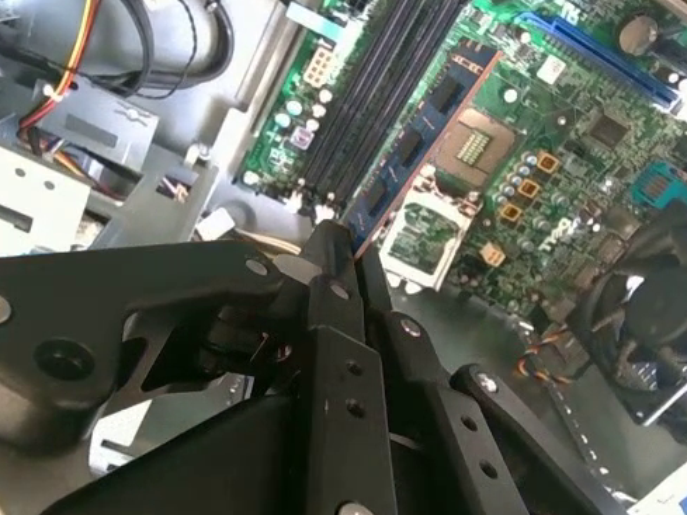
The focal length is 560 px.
[INFO] the ram at (436, 121) depth value: 14.2 cm.
[INFO] lens-to-surface at (204, 167) distance: 33.9 cm.
[INFO] the surface at (635, 435) camera range: 29.2 cm.
[INFO] more distant of the surface at (304, 215) / the surface at (14, 114): The surface at (304, 215).
[INFO] the surface at (564, 11) depth value: 31.0 cm.
[INFO] the surface at (96, 32) camera range: 31.0 cm.
[INFO] the surface at (21, 10) distance to camera: 29.8 cm.
